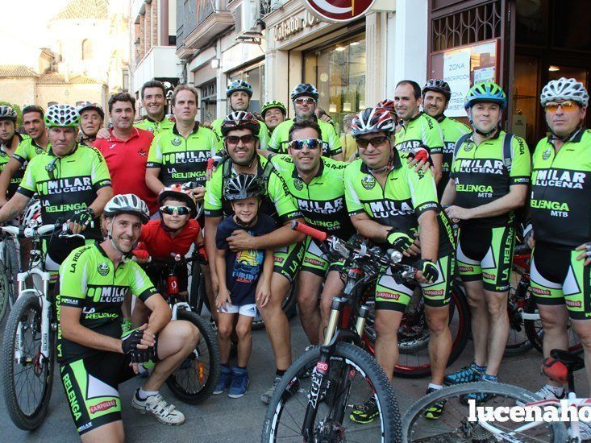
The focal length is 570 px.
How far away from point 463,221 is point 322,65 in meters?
8.63

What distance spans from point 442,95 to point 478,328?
238 cm

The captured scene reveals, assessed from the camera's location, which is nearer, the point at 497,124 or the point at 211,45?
the point at 497,124

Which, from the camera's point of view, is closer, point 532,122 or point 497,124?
point 497,124

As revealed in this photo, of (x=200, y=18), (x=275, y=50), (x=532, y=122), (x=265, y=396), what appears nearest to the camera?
(x=265, y=396)

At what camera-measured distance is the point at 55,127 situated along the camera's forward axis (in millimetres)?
4646

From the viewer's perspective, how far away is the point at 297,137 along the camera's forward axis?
14.2ft

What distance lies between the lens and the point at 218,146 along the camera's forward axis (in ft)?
18.7

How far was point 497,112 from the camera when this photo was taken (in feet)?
13.8

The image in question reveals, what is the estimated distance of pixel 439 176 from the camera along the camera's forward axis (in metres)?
5.31

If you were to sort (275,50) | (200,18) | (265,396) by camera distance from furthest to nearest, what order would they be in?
(200,18)
(275,50)
(265,396)

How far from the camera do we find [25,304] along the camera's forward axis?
396 centimetres

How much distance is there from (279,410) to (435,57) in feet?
20.4

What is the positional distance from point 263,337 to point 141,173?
80.9 inches

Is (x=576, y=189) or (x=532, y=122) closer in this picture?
(x=576, y=189)

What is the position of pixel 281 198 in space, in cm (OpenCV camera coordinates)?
(-10, -17, 432)

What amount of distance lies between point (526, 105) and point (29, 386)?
8.77m

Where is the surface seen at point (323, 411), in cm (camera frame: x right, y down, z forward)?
(15, 102, 309)

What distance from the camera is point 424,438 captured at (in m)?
3.01

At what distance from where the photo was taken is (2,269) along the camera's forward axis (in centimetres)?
602

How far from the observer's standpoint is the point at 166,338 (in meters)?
3.84

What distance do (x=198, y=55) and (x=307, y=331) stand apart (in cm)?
1822

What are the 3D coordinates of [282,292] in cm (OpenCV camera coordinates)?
(-10, 54, 434)
